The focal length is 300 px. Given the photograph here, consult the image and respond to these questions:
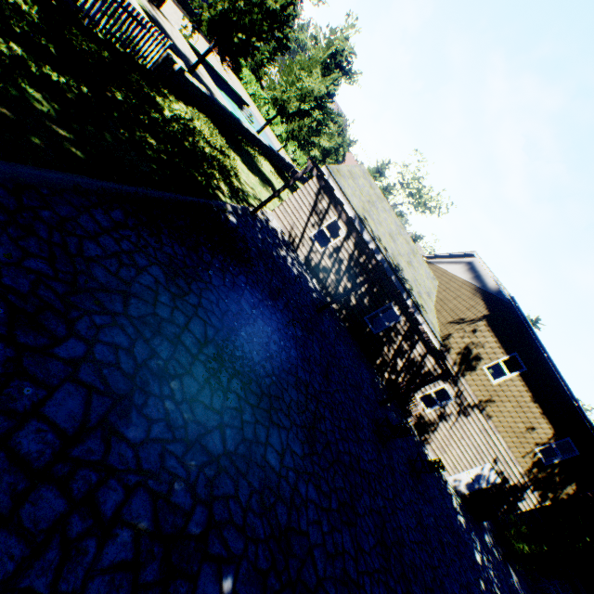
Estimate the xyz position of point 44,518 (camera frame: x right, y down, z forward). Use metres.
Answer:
(-2.10, 1.84, 2.47)

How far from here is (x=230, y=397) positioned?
5.16 metres

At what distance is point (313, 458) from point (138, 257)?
5.25 meters

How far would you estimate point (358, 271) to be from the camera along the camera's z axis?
48.2 ft

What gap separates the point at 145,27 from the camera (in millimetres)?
9469

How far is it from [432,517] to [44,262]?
13.5m

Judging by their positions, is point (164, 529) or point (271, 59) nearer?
point (164, 529)

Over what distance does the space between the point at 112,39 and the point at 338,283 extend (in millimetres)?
12176

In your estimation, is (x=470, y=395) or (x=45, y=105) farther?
(x=470, y=395)

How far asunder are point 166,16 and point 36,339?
1060 inches

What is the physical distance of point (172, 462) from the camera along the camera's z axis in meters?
3.65

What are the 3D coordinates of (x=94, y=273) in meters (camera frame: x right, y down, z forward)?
(-2.86, -0.33, 4.19)

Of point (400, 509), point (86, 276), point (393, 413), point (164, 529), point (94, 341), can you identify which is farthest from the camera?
point (393, 413)

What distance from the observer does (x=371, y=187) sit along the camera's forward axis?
69.2ft

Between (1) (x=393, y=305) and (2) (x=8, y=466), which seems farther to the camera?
(1) (x=393, y=305)

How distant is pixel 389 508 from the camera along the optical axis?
26.4 feet

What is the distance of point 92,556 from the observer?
2.59 meters

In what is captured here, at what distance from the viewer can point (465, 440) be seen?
50.5 ft

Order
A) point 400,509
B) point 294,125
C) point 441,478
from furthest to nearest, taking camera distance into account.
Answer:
point 294,125 > point 441,478 > point 400,509

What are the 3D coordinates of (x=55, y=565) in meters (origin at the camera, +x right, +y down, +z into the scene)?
(-1.94, 2.15, 2.38)

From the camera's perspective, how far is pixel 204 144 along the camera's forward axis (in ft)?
38.5

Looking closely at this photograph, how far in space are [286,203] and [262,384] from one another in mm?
10709

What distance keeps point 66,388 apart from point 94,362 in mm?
434
